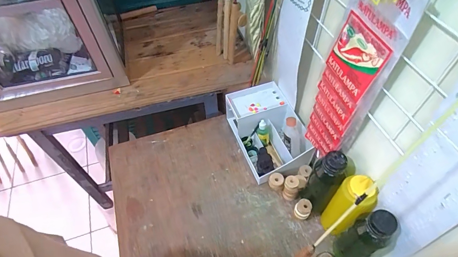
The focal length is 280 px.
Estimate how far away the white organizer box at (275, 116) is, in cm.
73.3
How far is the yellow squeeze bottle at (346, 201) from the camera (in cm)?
55.8
